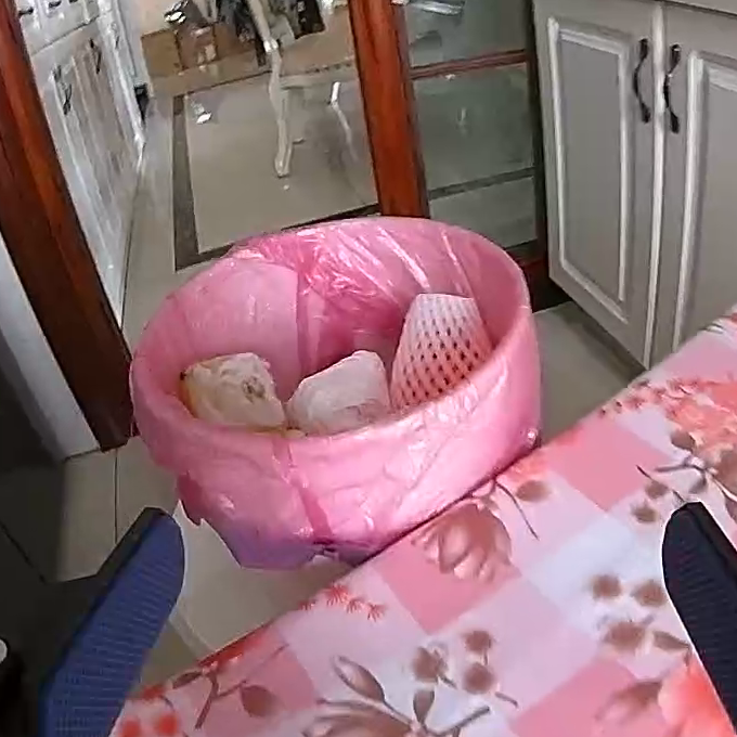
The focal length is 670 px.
For my lab report, what is the width of the pink bag in m? Roughly is fine. Return JSON.
Answer:
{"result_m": 0.23}
